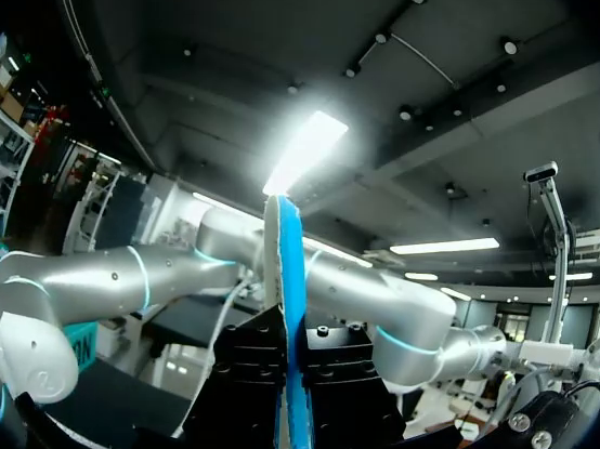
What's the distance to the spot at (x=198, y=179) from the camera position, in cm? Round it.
445 centimeters

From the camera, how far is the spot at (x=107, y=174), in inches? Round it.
127 inches

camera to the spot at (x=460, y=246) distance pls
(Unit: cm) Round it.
316 centimeters

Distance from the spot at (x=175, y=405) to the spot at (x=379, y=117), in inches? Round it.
108 inches

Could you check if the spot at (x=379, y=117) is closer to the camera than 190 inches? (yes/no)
Yes

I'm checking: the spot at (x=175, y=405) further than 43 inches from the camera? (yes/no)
No

